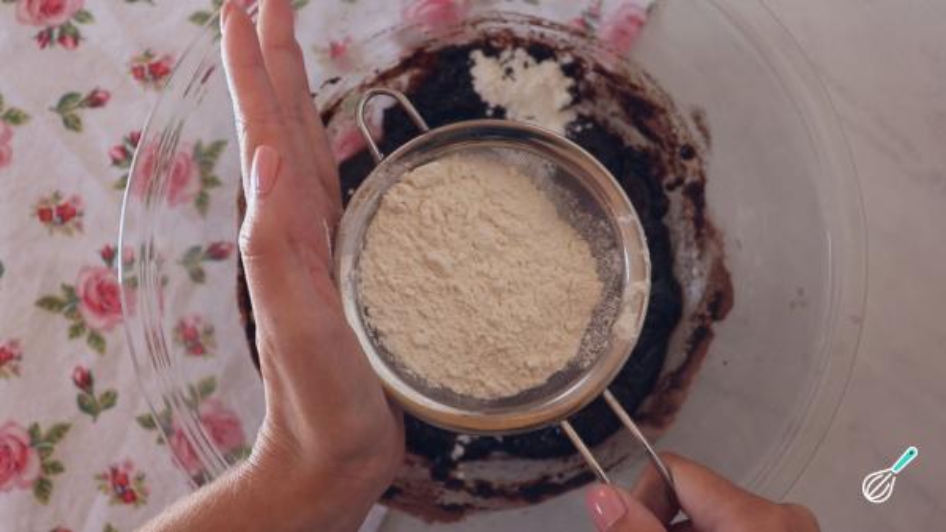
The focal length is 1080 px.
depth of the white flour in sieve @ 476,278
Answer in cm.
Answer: 41.3 cm
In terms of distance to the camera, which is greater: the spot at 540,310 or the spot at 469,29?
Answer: the spot at 469,29
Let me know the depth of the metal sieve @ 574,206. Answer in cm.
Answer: 44.8 cm
